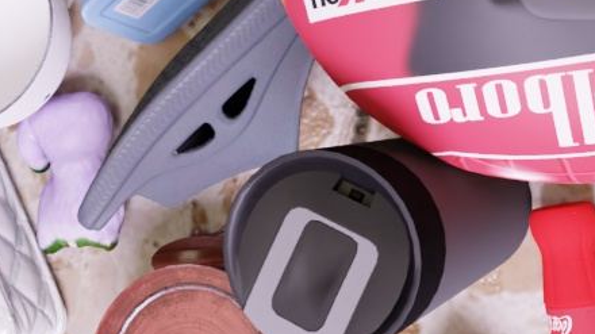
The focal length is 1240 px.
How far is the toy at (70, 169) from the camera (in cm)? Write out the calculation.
Edges: (60, 94), (77, 247)
Real size ≈ 9.6 cm
Size in the image = √((77 − 60)² + (247 − 94)²) = 154 px
Distance = focal length × real size ÷ size in the image = 1240 × 9.6 ÷ 154 = 77.3 cm
